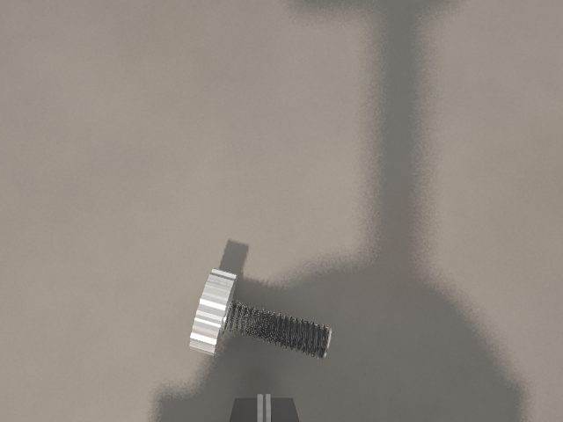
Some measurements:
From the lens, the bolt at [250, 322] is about 133 mm away.
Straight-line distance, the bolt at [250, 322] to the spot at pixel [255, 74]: 87 mm.
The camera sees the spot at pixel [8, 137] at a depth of 157 mm.
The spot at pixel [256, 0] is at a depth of 175 mm.
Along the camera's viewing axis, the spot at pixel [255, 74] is 168 mm out.
